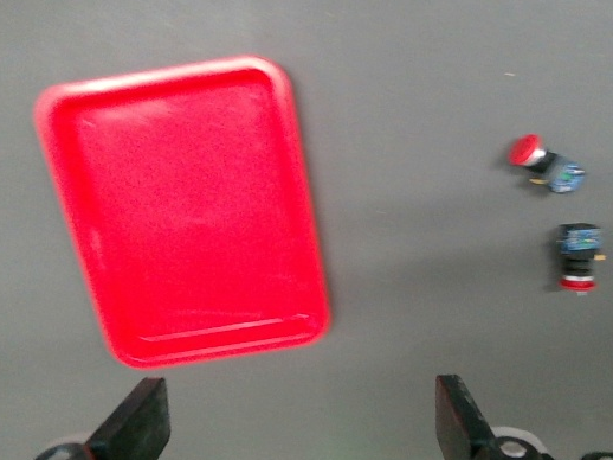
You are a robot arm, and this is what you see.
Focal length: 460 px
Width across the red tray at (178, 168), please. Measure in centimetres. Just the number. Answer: 26.7
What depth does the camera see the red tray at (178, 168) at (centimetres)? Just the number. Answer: 51.7
